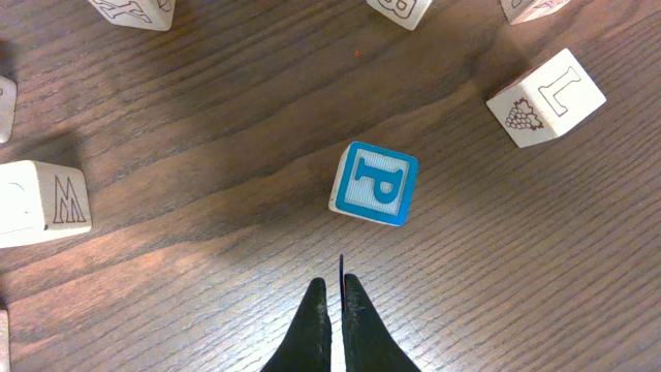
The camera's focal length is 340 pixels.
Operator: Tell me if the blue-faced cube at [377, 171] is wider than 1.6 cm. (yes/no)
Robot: yes
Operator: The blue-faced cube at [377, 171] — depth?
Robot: 13.7 cm or so.
